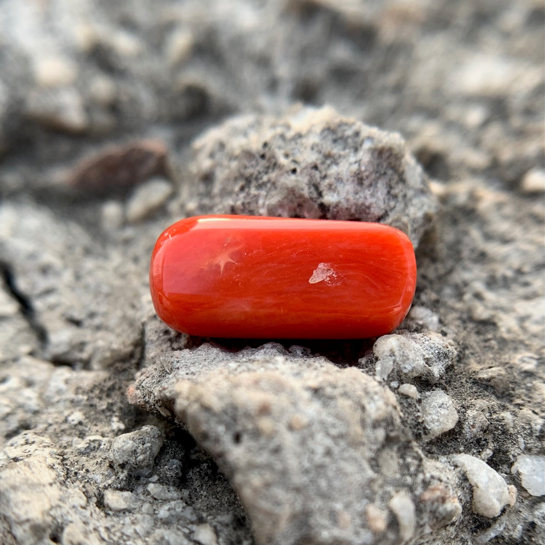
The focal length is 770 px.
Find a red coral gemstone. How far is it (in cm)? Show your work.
Pixel: (283, 277)
Edges: (150, 274), (416, 281)
Size in the image = √((416 - 150)² + (281 - 274)²) = 266 px
Actual size ≈ 1.5 cm
Depth = focal length · actual size / size in the image = 770 · 1.5 / 266 = 4.3 cm
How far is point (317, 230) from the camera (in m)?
0.043
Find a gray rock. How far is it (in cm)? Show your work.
Pixel: (311, 171)
Edges: (195, 156), (427, 186)
Size in the image = √((427 - 195)² + (186 - 156)²) = 234 px
Actual size ≈ 1.4 cm
Depth = focal length · actual size / size in the image = 770 · 1.4 / 234 = 4.6 cm
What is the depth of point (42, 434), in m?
0.044
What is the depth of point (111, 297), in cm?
5.1
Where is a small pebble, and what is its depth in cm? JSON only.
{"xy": [136, 448], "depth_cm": 4.1}
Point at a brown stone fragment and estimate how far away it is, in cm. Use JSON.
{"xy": [120, 166], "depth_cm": 5.6}
